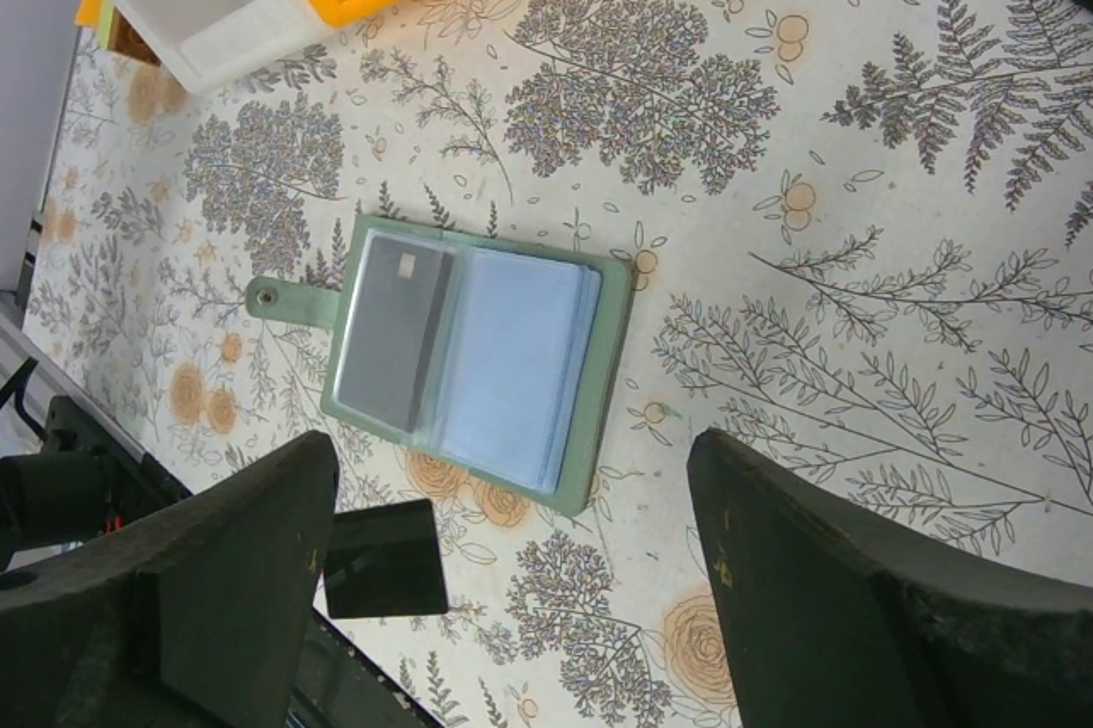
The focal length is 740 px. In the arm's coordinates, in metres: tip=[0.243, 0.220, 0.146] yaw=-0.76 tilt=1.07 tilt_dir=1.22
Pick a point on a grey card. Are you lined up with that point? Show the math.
Grey card: at (406, 267)
Spot straight below the gripper: (749, 424)
Error right in the image: about -0.157 m
Error up in the image: about 0.073 m
Image right, in the arm's axes = (cos(yaw), sin(yaw)) = (cos(-0.76), sin(-0.76)) = (0.725, -0.689)
Image up, in the arm's axes = (-sin(yaw), cos(yaw)) = (0.689, 0.725)
Move = error right * image right + error up * image up = -0.157 * (0.725, -0.689) + 0.073 * (0.689, 0.725) = (-0.064, 0.161) m
Goal = tip + move = (0.243, 0.220) + (-0.064, 0.161) = (0.179, 0.381) m
Length of the move = sqrt((-0.064)^2 + 0.161^2) = 0.173 m
Lined up (within 0.02 m)? 0.173 >= 0.02, so no
